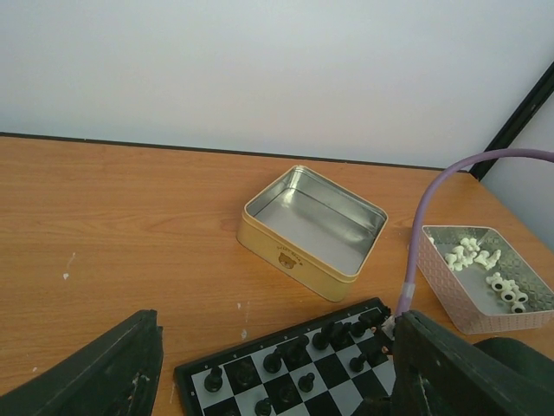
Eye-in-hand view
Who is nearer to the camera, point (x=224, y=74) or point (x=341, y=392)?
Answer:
Point (x=341, y=392).
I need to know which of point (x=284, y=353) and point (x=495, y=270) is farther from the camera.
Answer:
Point (x=495, y=270).
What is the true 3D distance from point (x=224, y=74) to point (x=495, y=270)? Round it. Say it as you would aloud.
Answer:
Sixty centimetres.
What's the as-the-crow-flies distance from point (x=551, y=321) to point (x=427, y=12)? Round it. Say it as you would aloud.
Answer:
Fifty-seven centimetres.
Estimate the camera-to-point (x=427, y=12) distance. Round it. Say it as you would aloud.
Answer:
Sixty-one centimetres.
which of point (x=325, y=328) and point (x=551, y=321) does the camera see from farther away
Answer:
Point (x=551, y=321).
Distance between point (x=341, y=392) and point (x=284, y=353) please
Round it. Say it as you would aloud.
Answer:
Seven centimetres.
